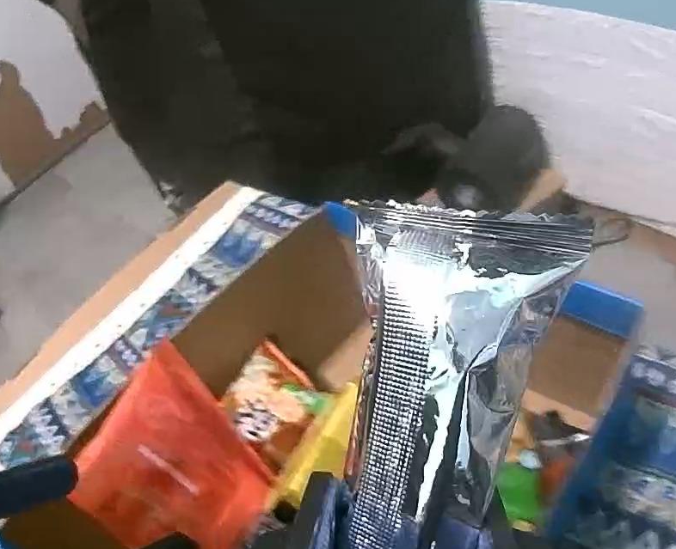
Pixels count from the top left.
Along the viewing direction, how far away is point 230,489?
24.6 centimetres

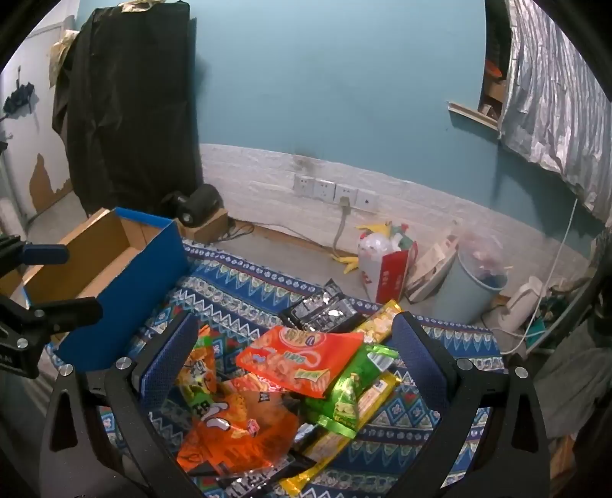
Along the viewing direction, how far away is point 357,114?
67.7 centimetres

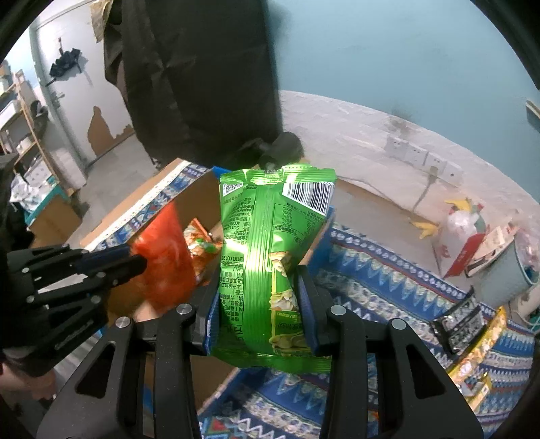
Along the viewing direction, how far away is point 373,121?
63.2 centimetres

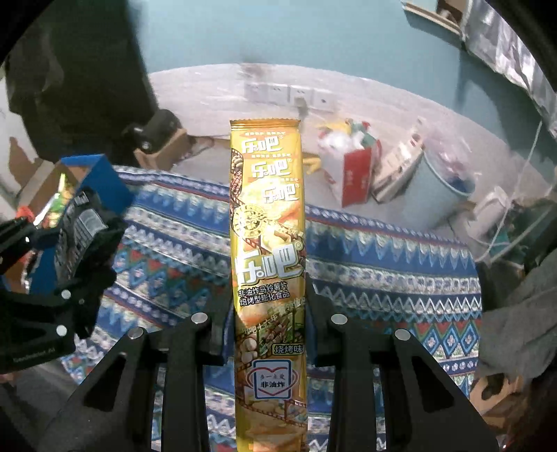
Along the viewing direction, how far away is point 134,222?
29.7 centimetres

